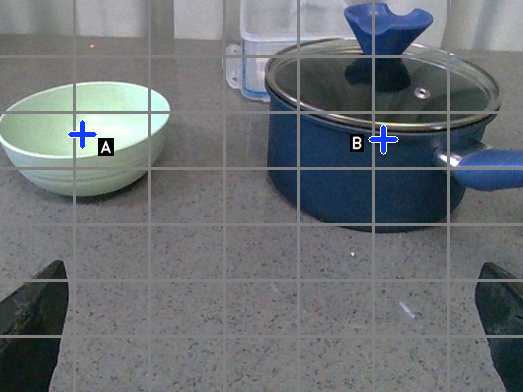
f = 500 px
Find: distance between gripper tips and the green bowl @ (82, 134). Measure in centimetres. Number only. 36.9
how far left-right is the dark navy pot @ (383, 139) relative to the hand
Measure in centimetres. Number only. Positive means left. -9.2
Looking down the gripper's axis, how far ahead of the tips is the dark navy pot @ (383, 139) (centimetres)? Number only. 19.9
